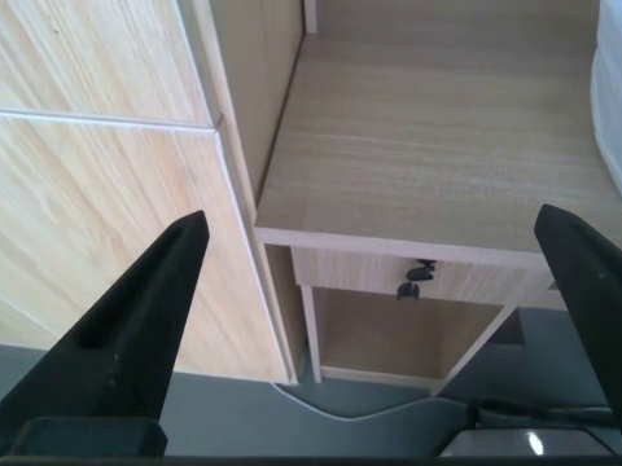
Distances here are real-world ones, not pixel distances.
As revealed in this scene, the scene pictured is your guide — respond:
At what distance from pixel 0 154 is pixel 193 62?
0.229 meters

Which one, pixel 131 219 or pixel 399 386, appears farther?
pixel 399 386

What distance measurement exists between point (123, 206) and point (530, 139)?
439 millimetres

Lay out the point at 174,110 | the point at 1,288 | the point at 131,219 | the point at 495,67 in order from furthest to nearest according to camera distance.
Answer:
1. the point at 1,288
2. the point at 495,67
3. the point at 131,219
4. the point at 174,110

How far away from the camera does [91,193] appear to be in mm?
419

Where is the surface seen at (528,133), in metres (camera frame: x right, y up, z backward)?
(0.246, 0.112, -0.476)

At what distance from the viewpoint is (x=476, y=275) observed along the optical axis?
0.461 meters

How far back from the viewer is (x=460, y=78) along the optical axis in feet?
1.750

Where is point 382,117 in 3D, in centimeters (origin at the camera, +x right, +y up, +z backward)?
(8.3, 13.2, -49.2)

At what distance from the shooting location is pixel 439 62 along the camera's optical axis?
1.807 feet

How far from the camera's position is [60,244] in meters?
0.516

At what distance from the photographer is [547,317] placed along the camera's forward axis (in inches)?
43.11

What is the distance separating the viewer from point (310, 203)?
1.392 feet

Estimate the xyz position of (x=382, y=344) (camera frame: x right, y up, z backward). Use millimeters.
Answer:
(159, -250, -938)

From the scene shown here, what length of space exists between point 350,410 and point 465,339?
1.230 ft

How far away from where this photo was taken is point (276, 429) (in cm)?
95.7

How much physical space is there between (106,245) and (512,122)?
0.488 metres

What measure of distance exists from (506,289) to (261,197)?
0.296 metres

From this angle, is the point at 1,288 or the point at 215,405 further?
the point at 215,405

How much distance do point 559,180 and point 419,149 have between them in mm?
148

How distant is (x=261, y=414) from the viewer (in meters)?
0.977

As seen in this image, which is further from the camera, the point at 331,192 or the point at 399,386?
the point at 399,386

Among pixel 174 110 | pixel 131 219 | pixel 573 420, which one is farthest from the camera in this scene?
pixel 573 420
